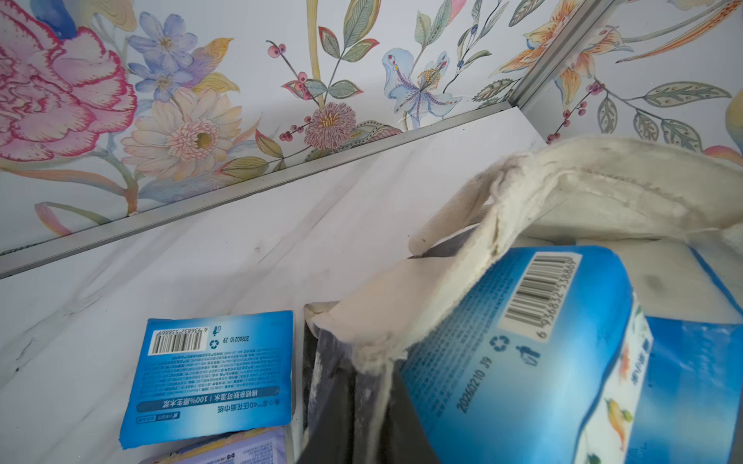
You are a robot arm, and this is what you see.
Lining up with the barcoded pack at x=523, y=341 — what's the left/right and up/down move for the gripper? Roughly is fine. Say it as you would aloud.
right: six centimetres; up: zero centimetres

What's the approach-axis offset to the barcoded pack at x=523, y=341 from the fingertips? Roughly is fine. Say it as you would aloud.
one centimetre

